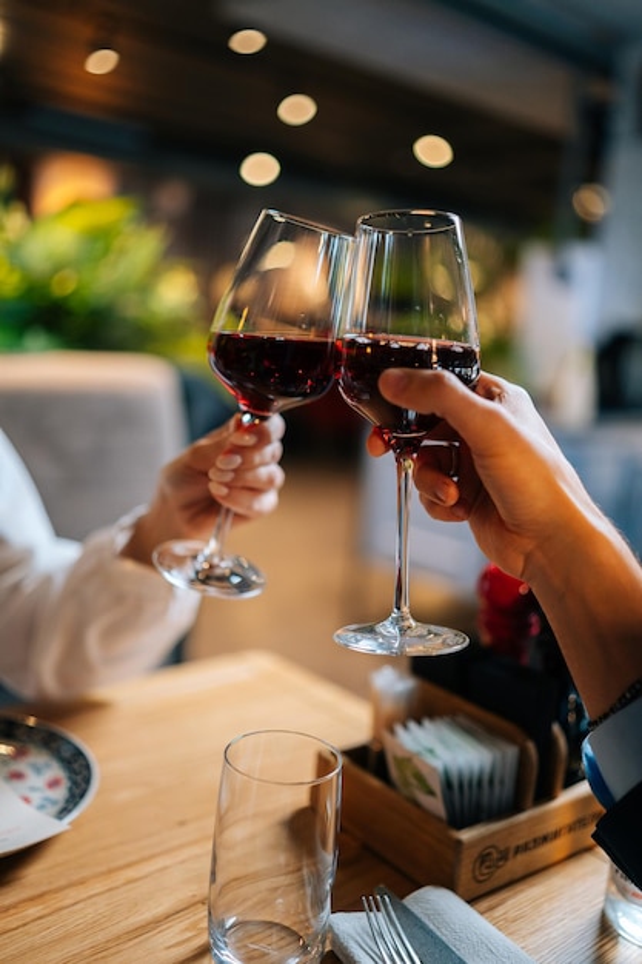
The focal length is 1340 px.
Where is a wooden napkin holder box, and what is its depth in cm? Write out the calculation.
Pixel: (474, 843)
Endpoints: (345, 799), (591, 840)
Span in the image = √((591 − 345)² + (840 − 799)²) = 249 px
Physical span ≈ 15.3 cm
Depth = focal length × physical span ÷ span in the image = 1340 × 15.3 ÷ 249 = 82.3 cm
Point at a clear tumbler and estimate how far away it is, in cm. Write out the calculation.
Pixel: (274, 847)
Endpoints: (262, 961), (287, 730)
Span in the image = √((287 − 262)² + (961 − 730)²) = 232 px
Physical span ≈ 11.8 cm
Depth = focal length × physical span ÷ span in the image = 1340 × 11.8 ÷ 232 = 68.2 cm
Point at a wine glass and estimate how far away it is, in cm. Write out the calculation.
Pixel: (405, 334)
Endpoints: (396, 655), (411, 211)
Span in the image = √((411 − 396)² + (655 − 211)²) = 444 px
Physical span ≈ 24.2 cm
Depth = focal length × physical span ÷ span in the image = 1340 × 24.2 ÷ 444 = 73.0 cm
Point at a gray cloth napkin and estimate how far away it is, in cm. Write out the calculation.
Pixel: (438, 921)
Endpoints: (330, 929), (531, 958)
Span in the image = √((531 − 330)² + (958 − 929)²) = 203 px
Physical span ≈ 11.2 cm
Depth = focal length × physical span ÷ span in the image = 1340 × 11.2 ÷ 203 = 73.9 cm
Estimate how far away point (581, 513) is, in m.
0.722
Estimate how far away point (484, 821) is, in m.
0.821
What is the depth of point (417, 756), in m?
0.812
